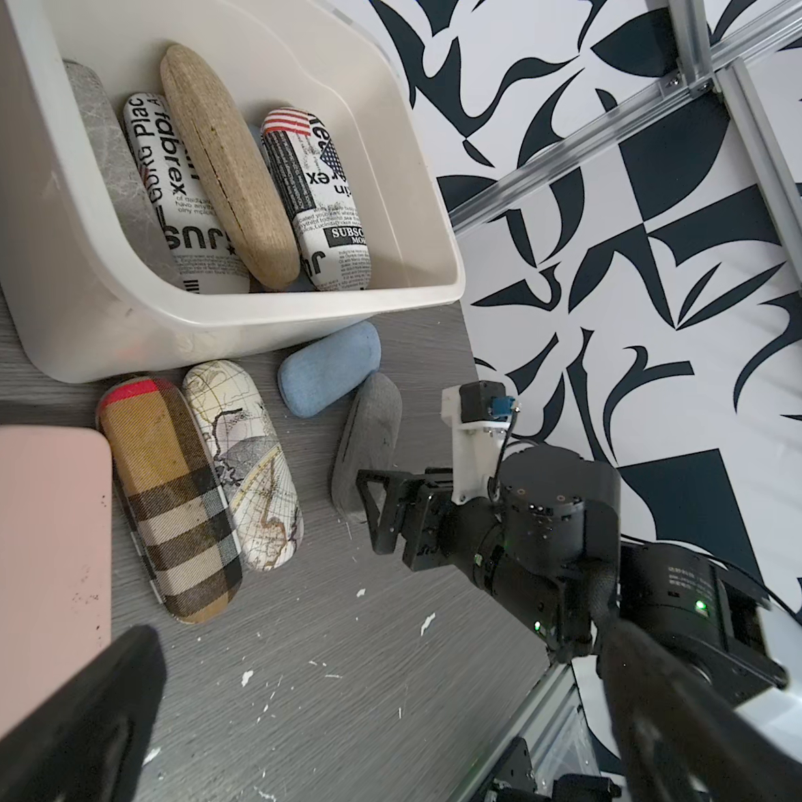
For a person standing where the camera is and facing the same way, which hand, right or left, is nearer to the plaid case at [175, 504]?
Left
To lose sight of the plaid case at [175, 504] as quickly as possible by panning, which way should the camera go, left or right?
Right
